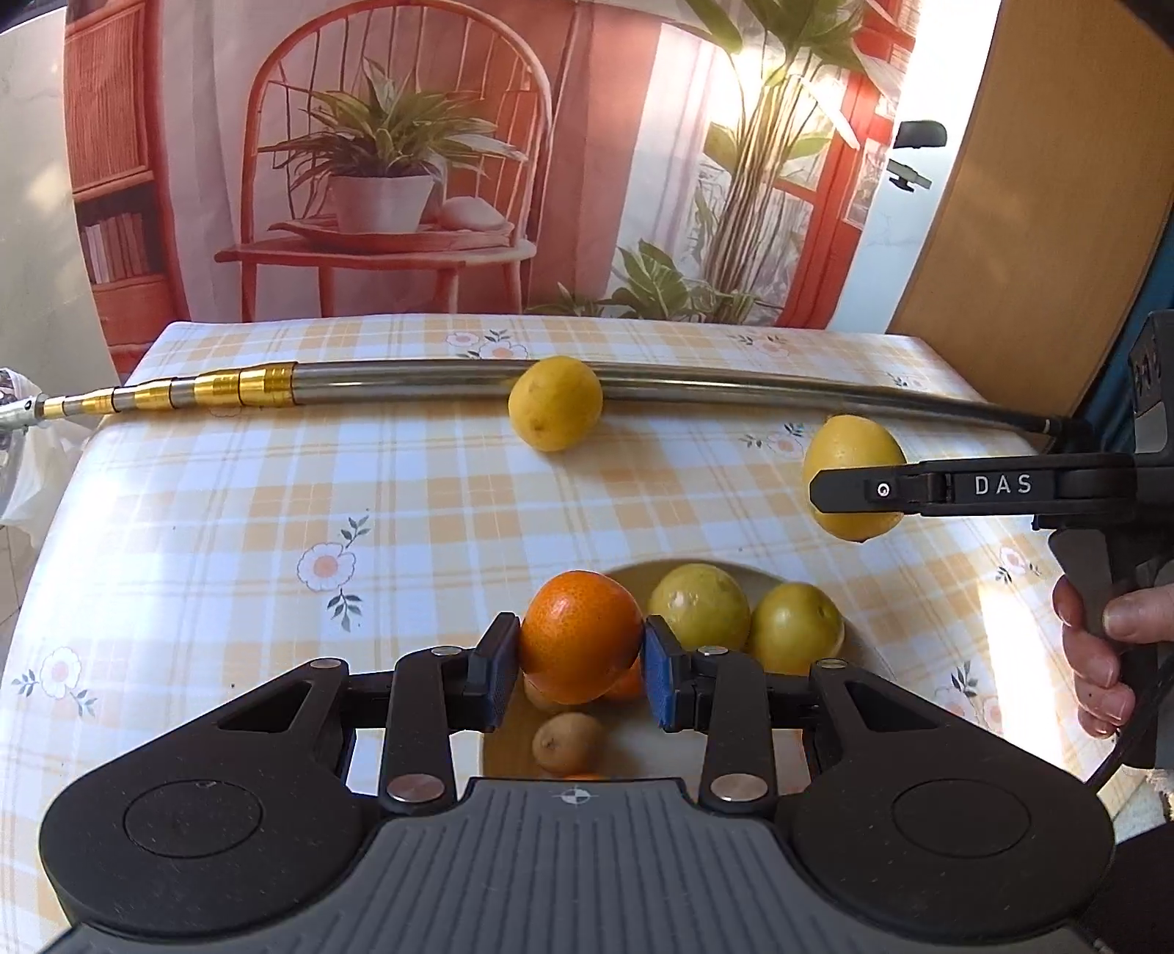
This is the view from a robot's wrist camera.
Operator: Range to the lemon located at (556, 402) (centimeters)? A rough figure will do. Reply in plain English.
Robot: From the viewpoint of this photo, the lemon located at (556, 402) is 31 centimeters away.
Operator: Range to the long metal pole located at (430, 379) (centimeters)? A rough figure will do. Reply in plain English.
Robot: From the viewpoint of this photo, the long metal pole located at (430, 379) is 35 centimeters away.
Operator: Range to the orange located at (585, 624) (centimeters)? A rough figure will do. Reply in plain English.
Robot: From the viewpoint of this photo, the orange located at (585, 624) is 14 centimeters away.
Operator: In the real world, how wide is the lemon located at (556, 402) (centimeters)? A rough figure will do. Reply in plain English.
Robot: The estimated width of the lemon located at (556, 402) is 6 centimeters.
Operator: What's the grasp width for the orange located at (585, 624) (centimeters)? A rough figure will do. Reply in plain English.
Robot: A gripper closing on the orange located at (585, 624) needs an opening of about 4 centimeters.
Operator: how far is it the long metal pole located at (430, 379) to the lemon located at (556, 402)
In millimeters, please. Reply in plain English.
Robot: The long metal pole located at (430, 379) and the lemon located at (556, 402) are 95 millimeters apart.
